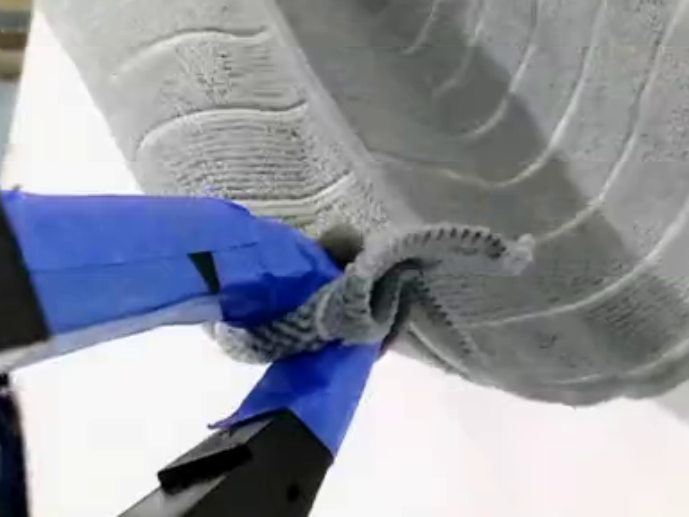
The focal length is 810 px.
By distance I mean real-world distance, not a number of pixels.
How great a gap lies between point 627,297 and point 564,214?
0.097 ft

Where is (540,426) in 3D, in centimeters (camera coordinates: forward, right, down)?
(25.4, 6.2, 5.3)

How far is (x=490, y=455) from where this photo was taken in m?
0.273

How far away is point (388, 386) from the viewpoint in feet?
1.046

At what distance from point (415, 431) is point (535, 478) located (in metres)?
0.059

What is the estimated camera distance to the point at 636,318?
20.0 cm

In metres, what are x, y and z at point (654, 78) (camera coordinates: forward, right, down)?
(0.203, 0.081, -0.047)

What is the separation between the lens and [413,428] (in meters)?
0.307

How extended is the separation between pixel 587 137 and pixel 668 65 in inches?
1.22

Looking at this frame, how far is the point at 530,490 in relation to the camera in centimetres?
26.0

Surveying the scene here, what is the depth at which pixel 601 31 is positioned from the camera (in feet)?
0.714

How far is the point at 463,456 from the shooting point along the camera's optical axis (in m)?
0.284

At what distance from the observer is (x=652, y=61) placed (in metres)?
0.204

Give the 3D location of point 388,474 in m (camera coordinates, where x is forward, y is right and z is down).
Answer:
(0.325, 0.018, 0.085)

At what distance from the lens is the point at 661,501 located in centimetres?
22.4
